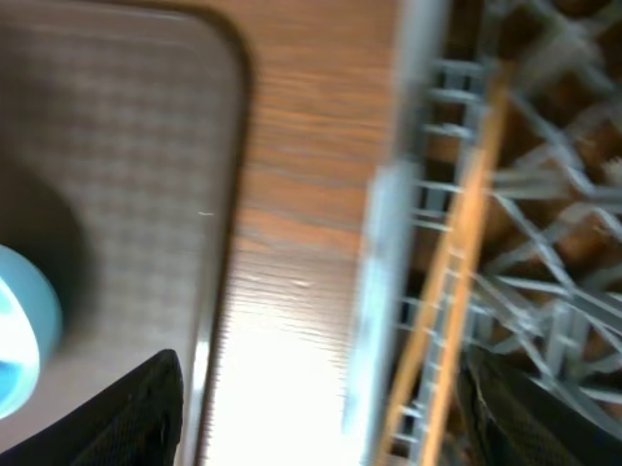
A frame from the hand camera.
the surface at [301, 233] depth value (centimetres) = 26.7
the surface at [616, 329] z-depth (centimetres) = 22.5
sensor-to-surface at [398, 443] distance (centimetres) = 26.7
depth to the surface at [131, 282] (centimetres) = 28.5
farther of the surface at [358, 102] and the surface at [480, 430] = surface at [358, 102]
